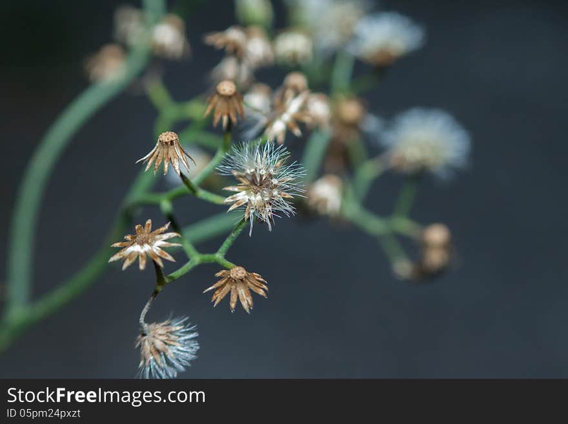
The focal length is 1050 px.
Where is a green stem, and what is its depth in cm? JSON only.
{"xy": [47, 168], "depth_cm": 13.2}
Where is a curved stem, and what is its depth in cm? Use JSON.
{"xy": [178, 228], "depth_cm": 10.4}
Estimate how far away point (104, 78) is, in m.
0.140
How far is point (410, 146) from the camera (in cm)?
14.6
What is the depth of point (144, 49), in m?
0.137
